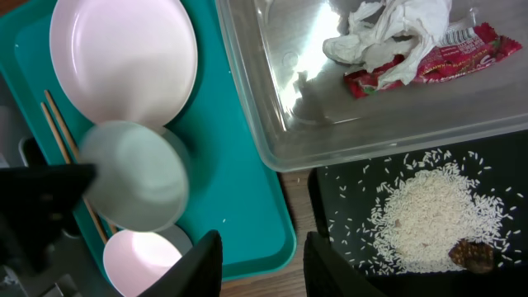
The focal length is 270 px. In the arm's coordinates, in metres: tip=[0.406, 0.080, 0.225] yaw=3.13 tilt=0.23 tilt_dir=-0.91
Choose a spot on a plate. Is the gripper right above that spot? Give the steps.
Plate: pixel (124, 48)
Where the gripper would land: (291, 131)
Error right in the image ≈ -0.202 m
Error up in the image ≈ 0.094 m
Image right, in the arm's axes = (cos(yaw), sin(yaw)) = (cos(3.13), sin(3.13)) = (-1.000, 0.012)
Image up, in the arm's axes = (-sin(yaw), cos(yaw)) = (-0.012, -1.000)
Move = error right · image right + error up · image up = -0.202 · (-1.000, 0.012) + 0.094 · (-0.012, -1.000) = (0.201, -0.096) m
New position = tip + move = (0.406, 0.080) + (0.201, -0.096) = (0.607, -0.016) m
Length of the move = √(0.201² + (-0.096)²) = 0.223 m
Lined up (within 0.02 m)? 0.223 ≥ 0.02, so no
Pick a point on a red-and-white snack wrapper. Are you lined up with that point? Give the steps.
Red-and-white snack wrapper: pixel (473, 49)
Where the gripper would land: (291, 131)
Error right in the image ≈ 0.160 m
Error up in the image ≈ 0.085 m
Image right, in the arm's axes = (cos(yaw), sin(yaw)) = (cos(3.13), sin(3.13)) = (-1.000, 0.012)
Image up, in the arm's axes = (-sin(yaw), cos(yaw)) = (-0.012, -1.000)
Move = error right · image right + error up · image up = 0.160 · (-1.000, 0.012) + 0.085 · (-0.012, -1.000) = (-0.161, -0.083) m
New position = tip + move = (0.406, 0.080) + (-0.161, -0.083) = (0.245, -0.003) m
Length of the move = √((-0.161)² + (-0.083)²) = 0.181 m
Lined up (within 0.02 m)? 0.181 ≥ 0.02, so no
